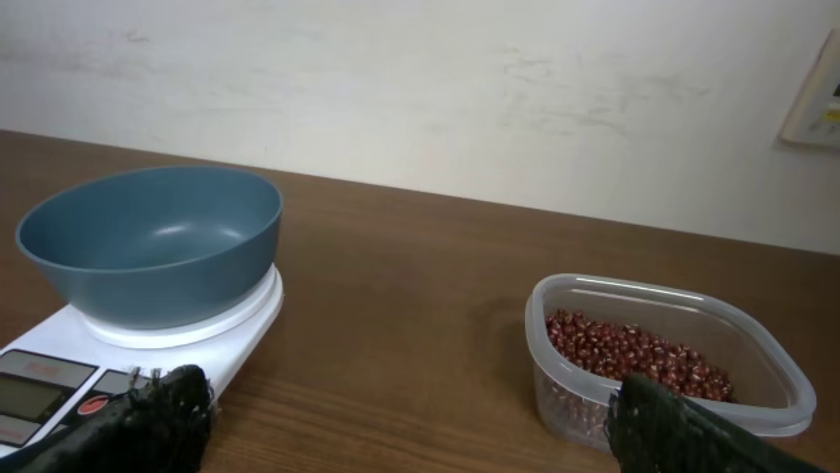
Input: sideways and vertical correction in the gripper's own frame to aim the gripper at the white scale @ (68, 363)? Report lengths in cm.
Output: Left: 23.3 cm, then down: 12.3 cm
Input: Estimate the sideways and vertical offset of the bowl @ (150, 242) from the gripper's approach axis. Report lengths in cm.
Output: Left: 23.4 cm, then down: 8.8 cm
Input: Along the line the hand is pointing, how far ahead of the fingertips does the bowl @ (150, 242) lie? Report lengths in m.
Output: ~0.260 m
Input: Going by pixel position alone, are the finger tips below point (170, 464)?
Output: No
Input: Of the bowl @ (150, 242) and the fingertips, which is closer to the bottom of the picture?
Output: The fingertips
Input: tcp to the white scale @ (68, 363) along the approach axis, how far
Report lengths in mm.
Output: ~147 mm
